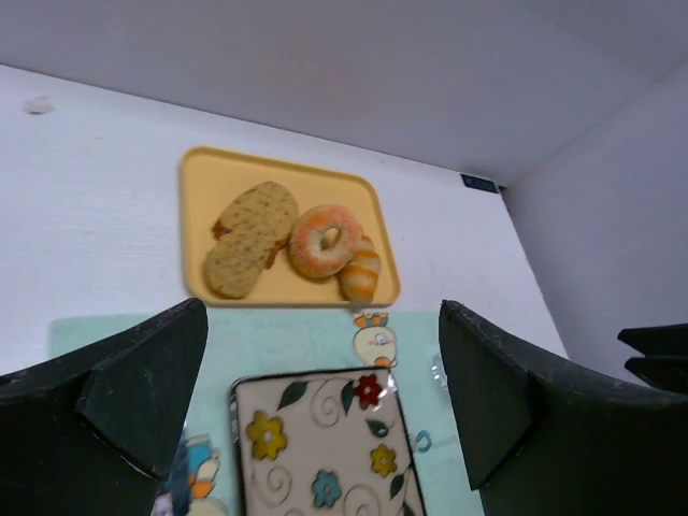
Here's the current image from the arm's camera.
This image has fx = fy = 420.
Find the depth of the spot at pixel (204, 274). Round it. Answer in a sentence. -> The estimated depth of the spot at pixel (204, 274) from the camera is 19 inches.
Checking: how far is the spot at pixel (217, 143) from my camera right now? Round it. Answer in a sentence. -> The estimated depth of the spot at pixel (217, 143) from the camera is 23 inches.
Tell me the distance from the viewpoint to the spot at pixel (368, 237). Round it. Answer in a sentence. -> In this image, the depth of the spot at pixel (368, 237) is roughly 24 inches.
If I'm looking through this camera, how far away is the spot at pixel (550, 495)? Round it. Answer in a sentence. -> The range from the camera to the spot at pixel (550, 495) is 3 inches.
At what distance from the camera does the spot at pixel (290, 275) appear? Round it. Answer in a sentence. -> As far as I can tell, the spot at pixel (290, 275) is 22 inches from the camera.
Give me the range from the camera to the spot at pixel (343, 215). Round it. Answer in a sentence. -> In this image, the depth of the spot at pixel (343, 215) is roughly 21 inches.
